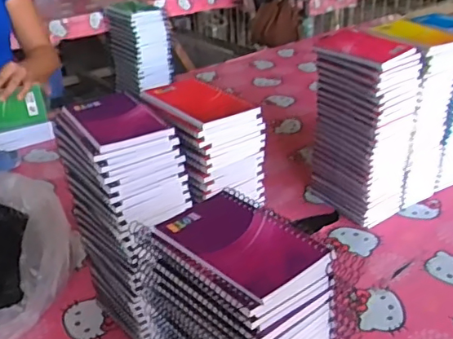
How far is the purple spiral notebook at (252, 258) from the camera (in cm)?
43.6
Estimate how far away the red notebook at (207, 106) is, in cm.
62.7
